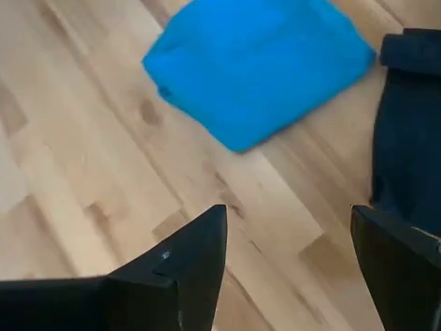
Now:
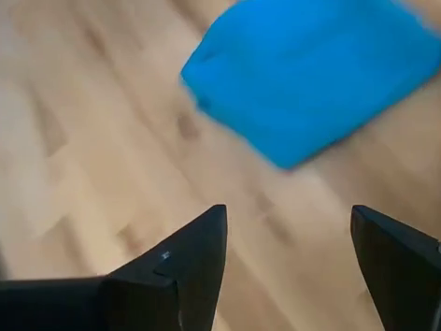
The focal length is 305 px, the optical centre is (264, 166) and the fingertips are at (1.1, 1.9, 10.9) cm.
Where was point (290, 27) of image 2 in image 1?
[242, 27]
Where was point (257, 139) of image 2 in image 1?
[213, 126]
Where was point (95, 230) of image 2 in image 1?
[63, 207]
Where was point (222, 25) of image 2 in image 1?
[181, 20]
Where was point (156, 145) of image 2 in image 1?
[120, 128]
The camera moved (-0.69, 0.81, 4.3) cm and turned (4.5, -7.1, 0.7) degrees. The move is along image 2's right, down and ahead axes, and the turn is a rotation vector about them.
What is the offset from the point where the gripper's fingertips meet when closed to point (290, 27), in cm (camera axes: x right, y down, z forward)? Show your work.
Same point in image 1: (242, 27)
Lens distortion: small
Corrected for the turn = (242, 27) rotated by (-4.5, 7.1, -0.7) degrees = (278, 55)
Shift in y = 55 - 27 = 28 px
Pixels from centre = 55 - 166 = -111 px
Depth = (focal length × move down - pixels from centre × move ahead) / shift = (305 × 0.81 - (-111) × 4.3) / 28 = (247.05 - (-477.3)) / 28 = 724.35 / 28 = 25.9 cm
Right of the camera = (x - centre x) × depth / focal length = (290 - 264) × 25.9 / 305 = 2.2 cm
Down from the camera = (y - centre y) × depth / focal length = (27 - 166) × 25.9 / 305 = -11.8 cm
From the fingertips = (right, down, depth) - fingertips = (2.2, -11.8, 25.9) - (1.1, 1.9, 10.9) = (1.1, -13.7, 15.0) cm
Is that point where the fingertips would close? no
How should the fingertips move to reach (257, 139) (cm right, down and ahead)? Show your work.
Same point in image 1: (213, 126)
Lens distortion: small
Corrected for the turn = (213, 126) rotated by (-4.5, 7.1, -0.7) degrees = (251, 151)
Shift in y = 151 - 139 = 12 px
Pixels from centre = 151 - 166 = -15 px
Depth = (focal length × move down - pixels from centre × move ahead) / shift = (305 × 0.81 - (-15) × 4.3) / 12 = (247.05 - (-64.5)) / 12 = 311.55 / 12 = 26.0 cm
Right of the camera = (x - centre x) × depth / focal length = (257 - 264) × 26.0 / 305 = -0.6 cm
Down from the camera = (y - centre y) × depth / focal length = (139 - 166) × 26.0 / 305 = -2.3 cm
From the fingertips = (right, down, depth) - fingertips = (-0.6, -2.3, 26.0) - (1.1, 1.9, 10.9) = (-1.7, -4.2, 15.1) cm
Is that point where the fingertips would close? no
